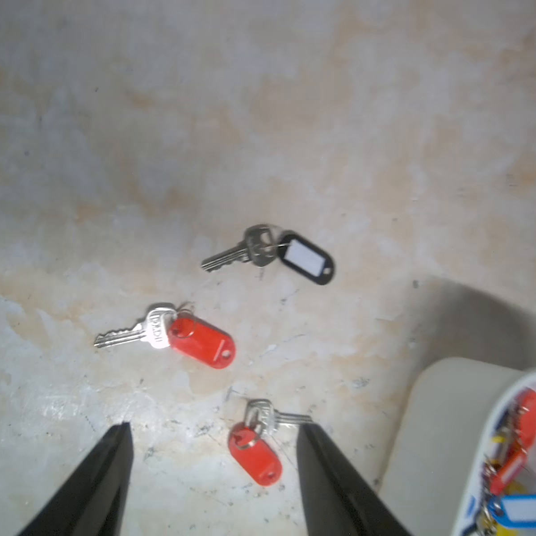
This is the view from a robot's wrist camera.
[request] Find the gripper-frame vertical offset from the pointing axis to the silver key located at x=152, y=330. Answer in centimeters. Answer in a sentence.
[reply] You'd move 3.1 centimeters down.
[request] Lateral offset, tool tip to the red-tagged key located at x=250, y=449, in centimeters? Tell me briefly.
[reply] 1.8 centimeters right or so.
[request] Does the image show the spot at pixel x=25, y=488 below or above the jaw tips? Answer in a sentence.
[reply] The spot at pixel x=25, y=488 appears below the jaw tips in the image.
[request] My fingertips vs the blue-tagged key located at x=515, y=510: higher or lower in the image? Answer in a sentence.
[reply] In the image, the fingertips appear higher than the blue-tagged key located at x=515, y=510.
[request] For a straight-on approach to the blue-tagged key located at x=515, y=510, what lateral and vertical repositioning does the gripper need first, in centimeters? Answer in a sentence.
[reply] Move 24.6 centimeters right and 19.7 centimeters down.
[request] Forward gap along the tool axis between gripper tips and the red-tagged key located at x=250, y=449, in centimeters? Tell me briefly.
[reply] Still 6.9 centimeters.
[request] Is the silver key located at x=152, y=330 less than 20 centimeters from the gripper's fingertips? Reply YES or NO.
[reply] YES.
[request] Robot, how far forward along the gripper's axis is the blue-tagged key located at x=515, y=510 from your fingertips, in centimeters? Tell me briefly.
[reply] 7.6 centimeters along the approach axis.
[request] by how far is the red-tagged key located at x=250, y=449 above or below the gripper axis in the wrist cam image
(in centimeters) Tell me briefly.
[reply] Approximately 10.9 centimeters down.
